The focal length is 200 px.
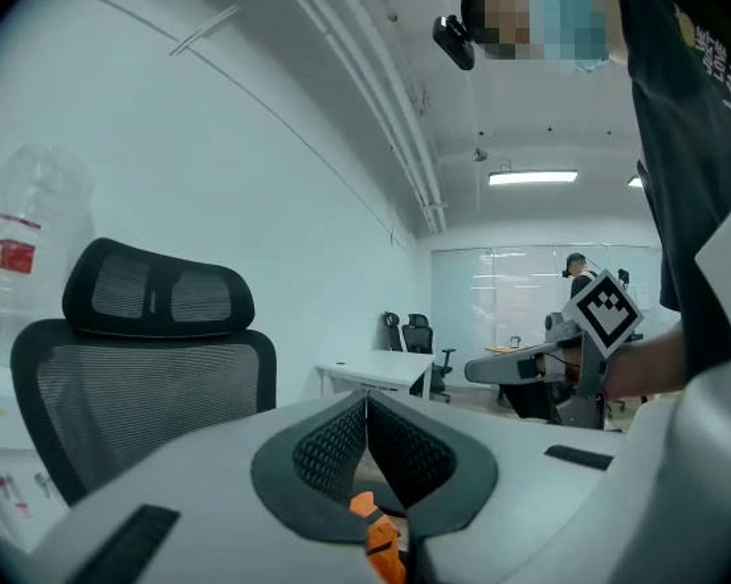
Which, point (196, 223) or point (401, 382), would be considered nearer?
point (196, 223)

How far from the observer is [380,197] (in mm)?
2276

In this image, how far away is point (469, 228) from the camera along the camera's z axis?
11.361 feet

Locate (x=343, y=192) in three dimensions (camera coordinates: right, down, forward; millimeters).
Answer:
(-182, -828, 1562)

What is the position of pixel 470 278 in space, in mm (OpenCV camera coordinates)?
(1906, -244, 3373)

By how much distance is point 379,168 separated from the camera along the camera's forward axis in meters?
2.264

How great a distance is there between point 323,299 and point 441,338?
9.161ft

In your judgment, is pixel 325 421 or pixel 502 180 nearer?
pixel 325 421

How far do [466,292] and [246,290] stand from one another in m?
3.622

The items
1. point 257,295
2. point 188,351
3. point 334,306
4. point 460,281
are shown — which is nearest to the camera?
point 188,351

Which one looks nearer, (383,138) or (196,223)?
(196,223)

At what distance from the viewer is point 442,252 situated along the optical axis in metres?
3.624

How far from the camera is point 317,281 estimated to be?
128.0 centimetres

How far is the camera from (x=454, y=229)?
3.570 metres

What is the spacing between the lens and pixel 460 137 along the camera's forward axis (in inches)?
100.67

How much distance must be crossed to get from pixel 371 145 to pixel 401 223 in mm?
1229

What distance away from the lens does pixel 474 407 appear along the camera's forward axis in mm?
2312

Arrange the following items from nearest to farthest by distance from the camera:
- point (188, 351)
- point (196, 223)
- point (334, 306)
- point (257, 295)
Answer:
point (188, 351) < point (196, 223) < point (257, 295) < point (334, 306)

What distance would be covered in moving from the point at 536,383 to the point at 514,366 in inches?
1.61

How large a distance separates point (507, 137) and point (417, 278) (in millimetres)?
2893

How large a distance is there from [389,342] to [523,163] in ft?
11.759

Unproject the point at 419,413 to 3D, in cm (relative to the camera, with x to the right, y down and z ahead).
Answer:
(2.2, 5.0, 7.3)

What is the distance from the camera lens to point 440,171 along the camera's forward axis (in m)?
3.065
